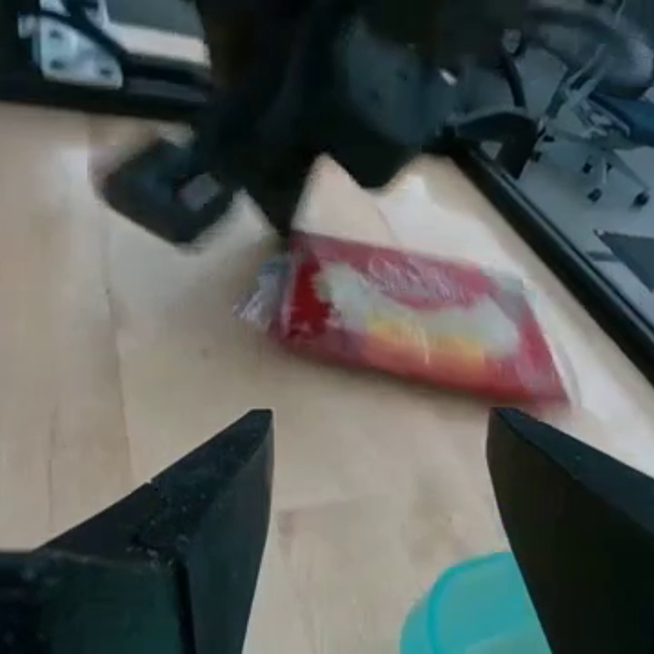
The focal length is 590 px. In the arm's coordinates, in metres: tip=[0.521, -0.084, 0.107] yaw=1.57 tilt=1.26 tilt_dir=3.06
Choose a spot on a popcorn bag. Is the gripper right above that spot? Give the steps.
Popcorn bag: at (418, 317)
Going straight down, the gripper lands: below the image
Offset right in the image ≈ 0.060 m
Offset up in the image ≈ 0.158 m
Image right, in the arm's axes = (cos(yaw), sin(yaw)) = (cos(1.57), sin(1.57)) = (0.001, 1.000)
Image up, in the arm's axes = (-sin(yaw), cos(yaw)) = (-1.000, 0.001)
Move = offset right × image right + offset up × image up = 0.060 × (0.001, 1.000) + 0.158 × (-1.000, 0.001) = (-0.158, 0.060) m
New position = tip + move = (0.521, -0.084) + (-0.158, 0.060) = (0.363, -0.024) m
Distance to move = √((-0.158)² + 0.060²) = 0.169 m
Lined up (within 0.02 m)? 0.169 ≥ 0.02, so no
